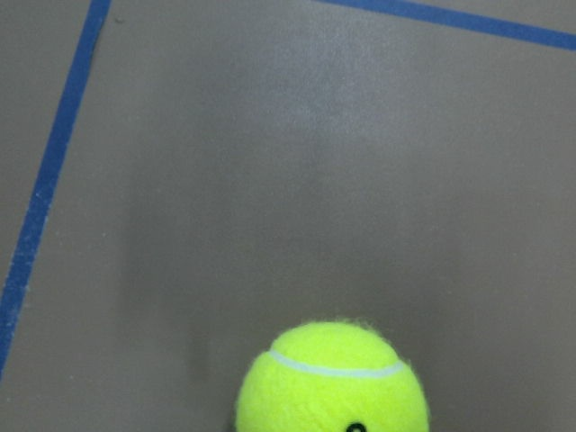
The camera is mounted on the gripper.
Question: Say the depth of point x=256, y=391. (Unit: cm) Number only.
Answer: 14.7

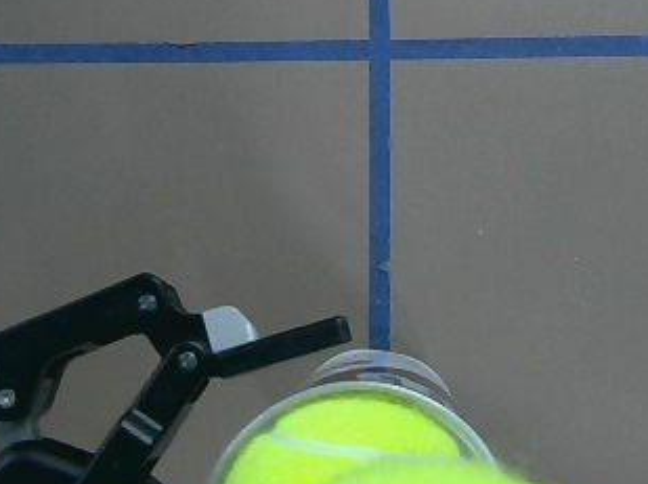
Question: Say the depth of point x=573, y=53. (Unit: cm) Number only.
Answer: 45.2

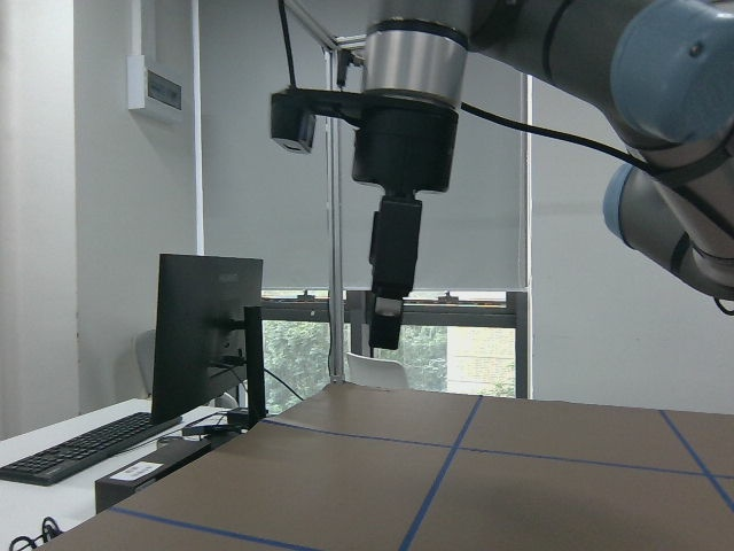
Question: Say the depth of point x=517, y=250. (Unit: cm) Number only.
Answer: 248.5

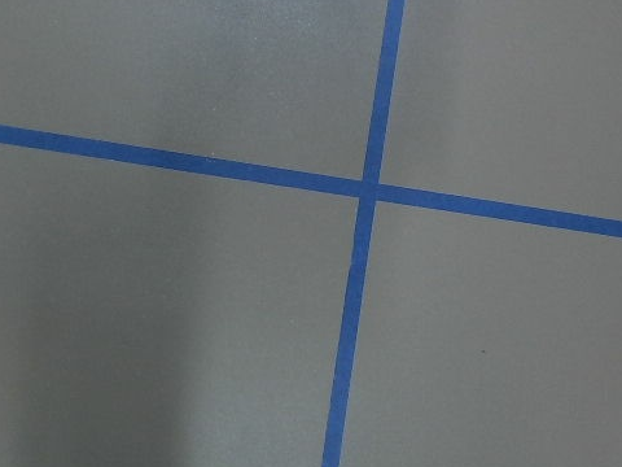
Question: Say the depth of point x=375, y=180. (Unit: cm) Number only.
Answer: 35.4

